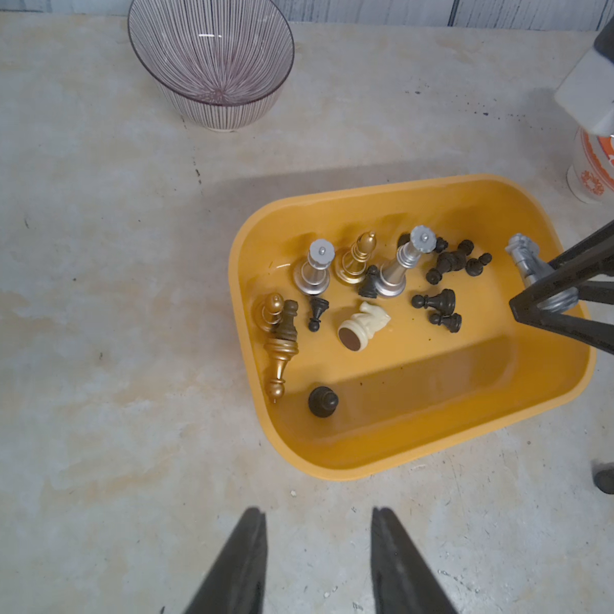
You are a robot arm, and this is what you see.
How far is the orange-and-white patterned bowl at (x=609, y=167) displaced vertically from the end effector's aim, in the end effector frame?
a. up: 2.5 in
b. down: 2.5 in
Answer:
a. up: 2.5 in
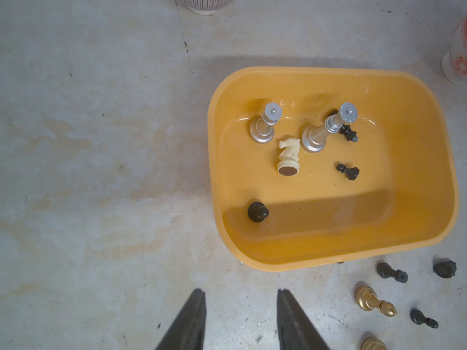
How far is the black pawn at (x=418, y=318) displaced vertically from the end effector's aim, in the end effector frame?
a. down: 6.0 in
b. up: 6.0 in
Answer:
a. down: 6.0 in
